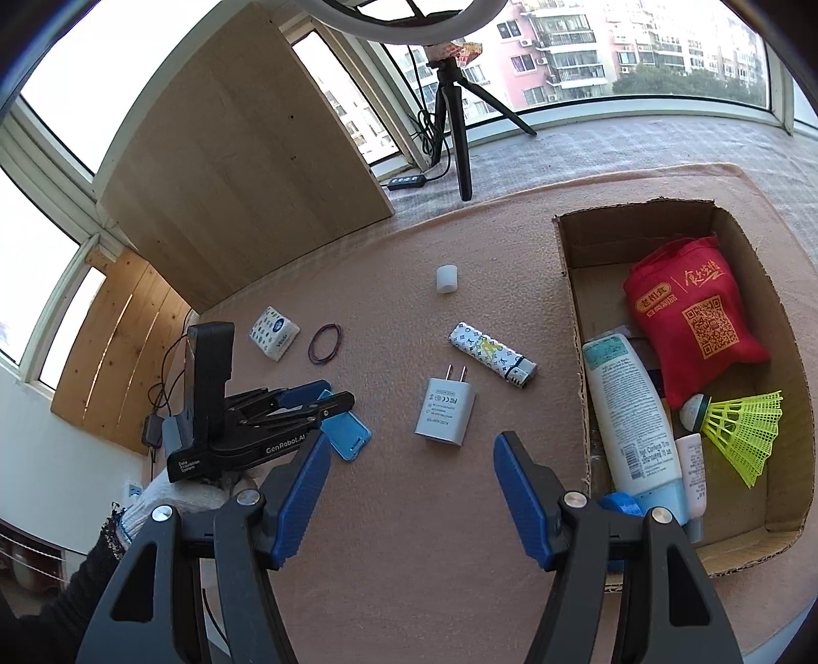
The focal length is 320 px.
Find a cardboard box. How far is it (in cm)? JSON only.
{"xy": [592, 257], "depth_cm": 24.0}
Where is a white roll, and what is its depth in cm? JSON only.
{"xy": [447, 273], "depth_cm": 31.6}
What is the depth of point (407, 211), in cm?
42.4
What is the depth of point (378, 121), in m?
0.426
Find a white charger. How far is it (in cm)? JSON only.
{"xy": [450, 400], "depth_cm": 23.8}
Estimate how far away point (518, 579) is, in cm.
17.2
